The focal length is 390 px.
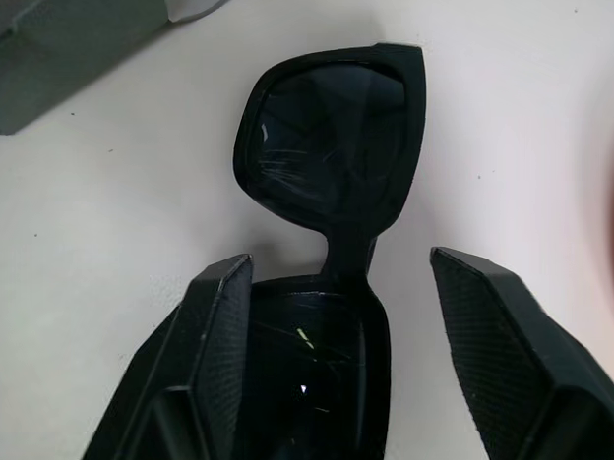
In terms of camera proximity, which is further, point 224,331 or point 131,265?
point 131,265

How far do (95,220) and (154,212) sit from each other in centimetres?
1.6

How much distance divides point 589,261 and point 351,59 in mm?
118

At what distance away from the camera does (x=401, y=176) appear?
4.46 inches

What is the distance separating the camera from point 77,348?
0.338 ft

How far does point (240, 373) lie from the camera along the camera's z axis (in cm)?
7.9

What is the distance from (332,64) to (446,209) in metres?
0.059

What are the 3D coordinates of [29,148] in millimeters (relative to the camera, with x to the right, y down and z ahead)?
(-78, -23, 106)

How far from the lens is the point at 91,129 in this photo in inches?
4.35

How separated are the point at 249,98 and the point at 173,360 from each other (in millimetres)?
81

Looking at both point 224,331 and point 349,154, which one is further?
point 349,154

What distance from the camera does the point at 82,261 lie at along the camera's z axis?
0.349 ft

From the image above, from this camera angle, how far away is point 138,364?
0.207 feet

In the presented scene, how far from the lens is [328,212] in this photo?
0.108 meters

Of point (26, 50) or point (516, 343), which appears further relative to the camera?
point (26, 50)

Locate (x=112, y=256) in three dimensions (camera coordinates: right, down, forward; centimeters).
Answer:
(-5.5, 0.7, 10.8)

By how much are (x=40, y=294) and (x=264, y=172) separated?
69 millimetres

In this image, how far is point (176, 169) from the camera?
0.382 feet

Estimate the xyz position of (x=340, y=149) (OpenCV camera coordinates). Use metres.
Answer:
(0.010, -0.023, 0.112)

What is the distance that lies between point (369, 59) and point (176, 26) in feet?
0.202

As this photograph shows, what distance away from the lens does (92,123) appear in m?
0.111
